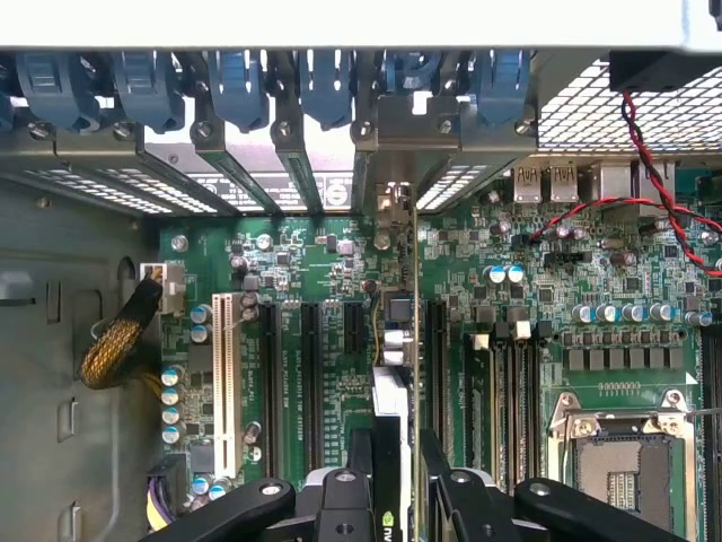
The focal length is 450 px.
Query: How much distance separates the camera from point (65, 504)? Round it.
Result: 0.16 m
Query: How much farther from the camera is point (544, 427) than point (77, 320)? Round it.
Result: 0.06 m
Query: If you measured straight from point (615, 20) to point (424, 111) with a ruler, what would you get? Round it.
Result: 0.05 m
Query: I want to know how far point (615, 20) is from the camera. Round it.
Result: 0.07 m
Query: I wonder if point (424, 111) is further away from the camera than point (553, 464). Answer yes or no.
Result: No
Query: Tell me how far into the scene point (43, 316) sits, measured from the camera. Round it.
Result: 0.15 m
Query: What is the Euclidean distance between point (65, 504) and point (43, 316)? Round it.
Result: 0.07 m
